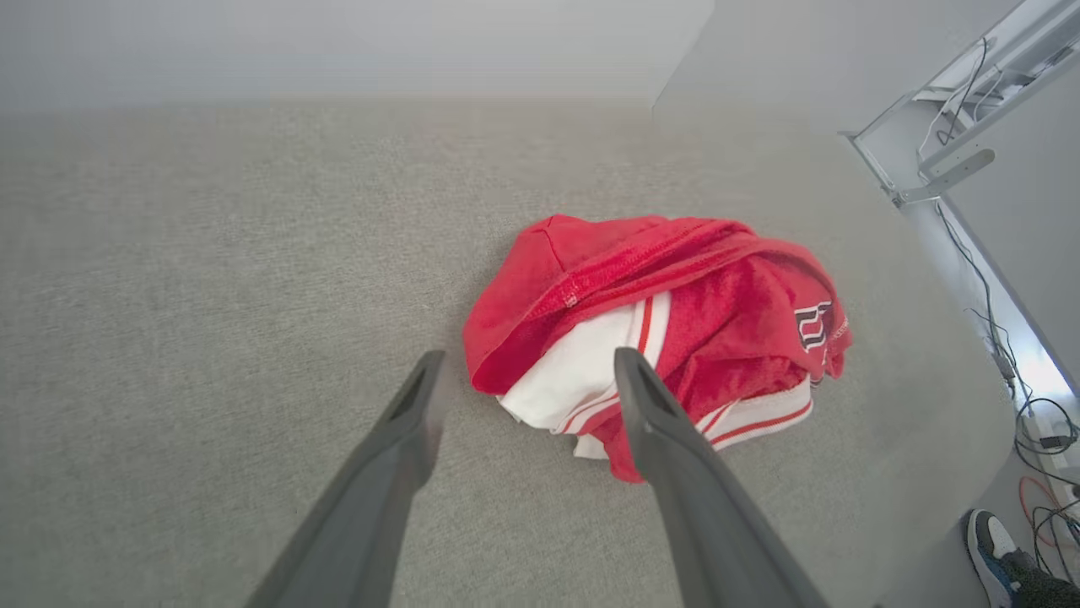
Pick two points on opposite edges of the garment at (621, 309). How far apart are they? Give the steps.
Real span ≈ 17.7 cm
Opposite edges: (513, 246), (804, 417)
Span in the image = √((804 - 513)² + (417 - 246)²) = 338 px
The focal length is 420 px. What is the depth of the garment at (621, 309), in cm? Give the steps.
Depth = focal length × real span / span in the image = 420 × 17.7 / 338 = 22.0 cm
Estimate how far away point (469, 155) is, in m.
0.320
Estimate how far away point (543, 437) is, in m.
0.236
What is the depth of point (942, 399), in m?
0.375
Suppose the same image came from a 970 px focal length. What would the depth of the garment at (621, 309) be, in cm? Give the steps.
Depth = focal length × real span / span in the image = 970 × 17.7 / 338 = 50.8 cm
